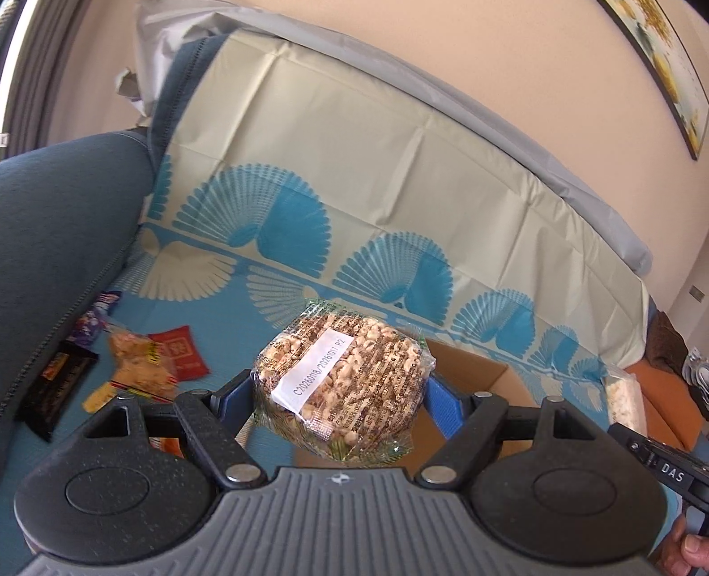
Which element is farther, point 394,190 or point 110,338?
point 394,190

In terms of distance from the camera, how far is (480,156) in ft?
2.05

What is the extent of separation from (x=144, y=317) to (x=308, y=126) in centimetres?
39.8

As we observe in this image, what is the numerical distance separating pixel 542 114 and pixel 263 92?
0.75m

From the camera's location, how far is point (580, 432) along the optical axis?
70mm

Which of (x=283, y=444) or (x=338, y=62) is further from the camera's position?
(x=338, y=62)

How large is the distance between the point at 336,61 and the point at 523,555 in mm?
655

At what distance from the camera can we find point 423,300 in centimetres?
67.8

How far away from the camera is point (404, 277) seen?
0.65m

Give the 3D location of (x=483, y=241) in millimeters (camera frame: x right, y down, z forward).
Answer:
(282, -103, 686)

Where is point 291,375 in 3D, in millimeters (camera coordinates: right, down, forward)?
(-26, 36, 132)

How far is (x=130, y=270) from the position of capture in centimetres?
42.0

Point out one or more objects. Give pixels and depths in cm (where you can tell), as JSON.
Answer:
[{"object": "round clear-wrapped puffed-grain cake packet", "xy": [342, 382]}, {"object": "brown cardboard box", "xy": [479, 377], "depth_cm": 43.5}]

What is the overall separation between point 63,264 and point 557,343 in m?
1.10

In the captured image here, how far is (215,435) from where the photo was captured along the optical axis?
0.230ft

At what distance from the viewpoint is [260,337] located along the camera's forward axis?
45.3cm

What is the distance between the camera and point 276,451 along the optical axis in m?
0.31

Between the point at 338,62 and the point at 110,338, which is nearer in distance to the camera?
the point at 110,338
